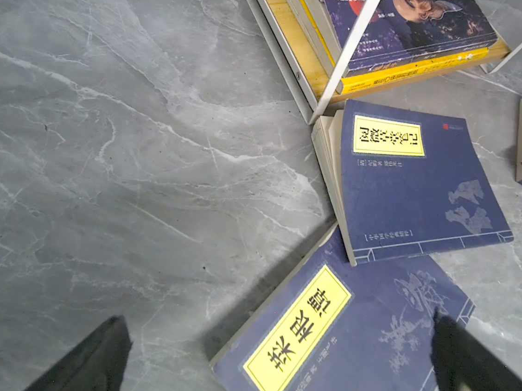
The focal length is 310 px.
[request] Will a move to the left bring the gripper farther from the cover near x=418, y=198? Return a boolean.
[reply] True
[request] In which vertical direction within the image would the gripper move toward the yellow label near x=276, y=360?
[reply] Down.
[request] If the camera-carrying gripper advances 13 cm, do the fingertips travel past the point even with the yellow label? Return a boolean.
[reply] True
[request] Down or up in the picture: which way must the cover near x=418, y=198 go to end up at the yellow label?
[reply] Down.
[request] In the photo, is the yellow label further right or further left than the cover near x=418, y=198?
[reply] Left.
